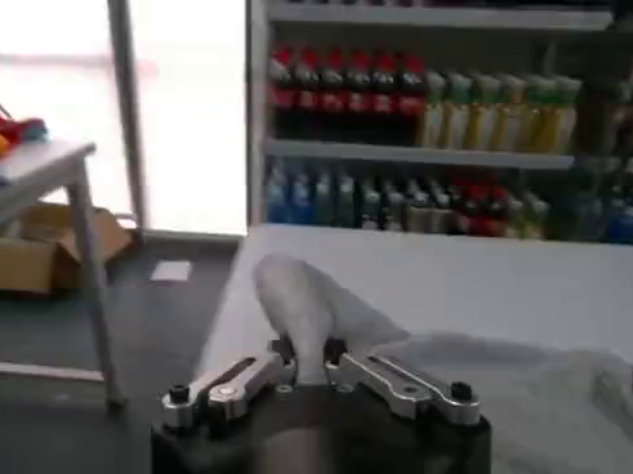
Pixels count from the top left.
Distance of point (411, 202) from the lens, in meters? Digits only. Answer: 1.341
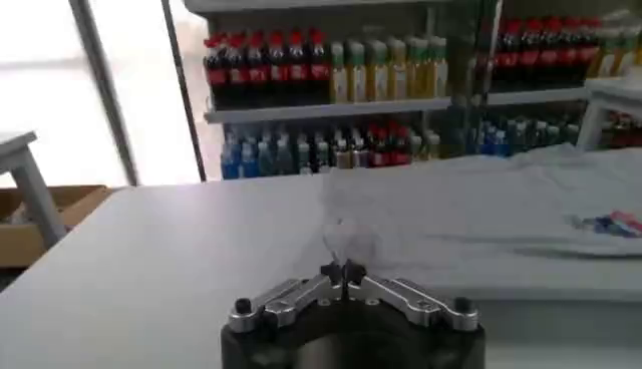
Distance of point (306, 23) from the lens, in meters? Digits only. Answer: 1.389
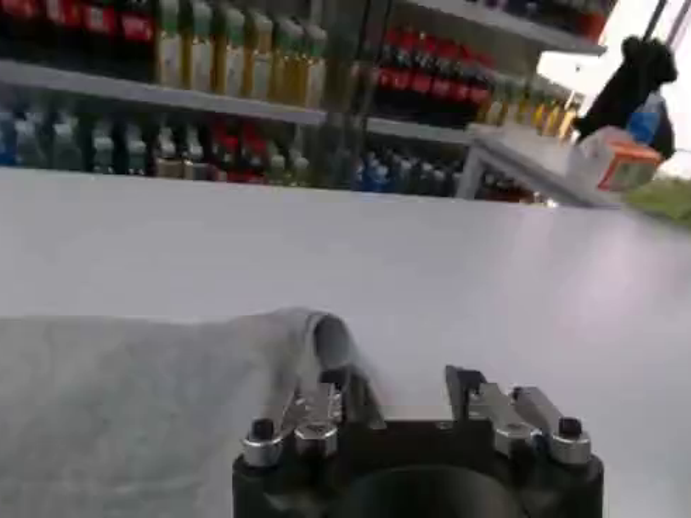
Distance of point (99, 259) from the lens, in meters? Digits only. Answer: 0.361
